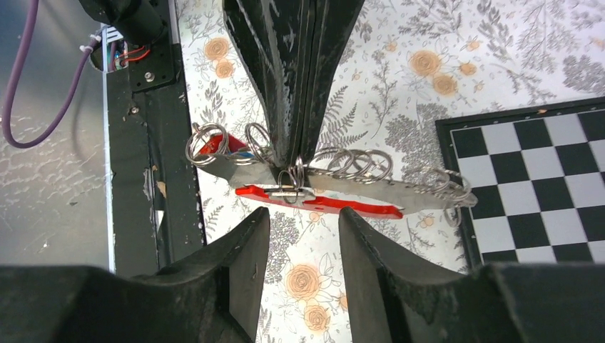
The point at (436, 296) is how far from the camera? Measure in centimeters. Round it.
The camera is 4 centimeters from the point at (436, 296).
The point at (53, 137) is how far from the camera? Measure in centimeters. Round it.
The camera is 46 centimeters from the point at (53, 137).
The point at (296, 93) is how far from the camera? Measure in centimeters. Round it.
The camera is 12 centimeters from the point at (296, 93).
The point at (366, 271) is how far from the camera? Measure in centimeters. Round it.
The camera is 8 centimeters from the point at (366, 271).
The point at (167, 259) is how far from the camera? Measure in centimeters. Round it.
The camera is 39 centimeters from the point at (167, 259).
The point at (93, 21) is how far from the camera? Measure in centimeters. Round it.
The camera is 51 centimeters from the point at (93, 21).
